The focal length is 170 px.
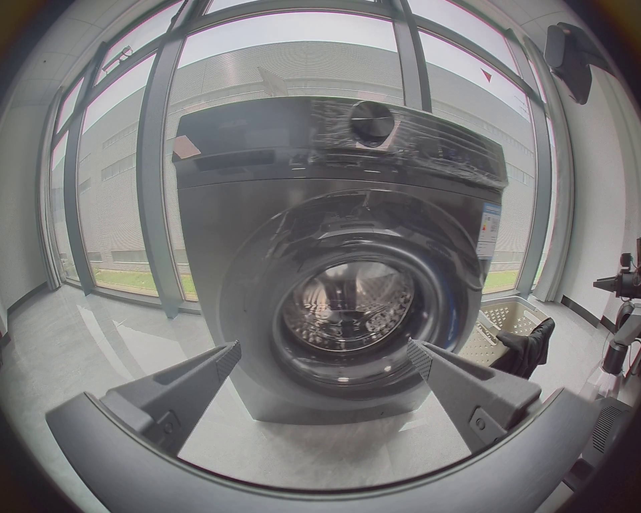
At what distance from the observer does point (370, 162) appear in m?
0.20

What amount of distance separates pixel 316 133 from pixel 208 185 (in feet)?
0.54

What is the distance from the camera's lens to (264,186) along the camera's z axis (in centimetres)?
21.3

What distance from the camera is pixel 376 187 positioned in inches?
8.53

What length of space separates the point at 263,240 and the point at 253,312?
11.5 cm

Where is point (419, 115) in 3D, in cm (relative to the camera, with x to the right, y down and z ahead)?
(14.7, -20.9, 18.9)

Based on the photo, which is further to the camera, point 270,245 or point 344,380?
point 344,380

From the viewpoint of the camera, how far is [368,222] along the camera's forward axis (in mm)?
213

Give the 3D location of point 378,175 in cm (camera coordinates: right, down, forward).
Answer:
(7.7, -10.8, 21.0)

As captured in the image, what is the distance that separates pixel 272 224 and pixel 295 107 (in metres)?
0.16

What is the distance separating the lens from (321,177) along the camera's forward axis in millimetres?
211

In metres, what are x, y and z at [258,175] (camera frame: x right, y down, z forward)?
(-0.081, -0.106, 0.208)

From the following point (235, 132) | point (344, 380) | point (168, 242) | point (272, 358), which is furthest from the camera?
point (168, 242)

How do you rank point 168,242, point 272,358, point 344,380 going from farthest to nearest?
point 168,242 > point 344,380 > point 272,358

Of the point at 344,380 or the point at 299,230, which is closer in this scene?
the point at 299,230

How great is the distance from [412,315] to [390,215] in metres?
0.25

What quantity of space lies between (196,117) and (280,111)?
13.1cm

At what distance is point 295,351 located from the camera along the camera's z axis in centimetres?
33.8

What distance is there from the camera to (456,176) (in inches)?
8.17

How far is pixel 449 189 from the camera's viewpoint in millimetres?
217

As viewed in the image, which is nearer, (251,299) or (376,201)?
(376,201)

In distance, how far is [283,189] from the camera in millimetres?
216

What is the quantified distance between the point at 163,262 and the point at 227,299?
1.02 metres
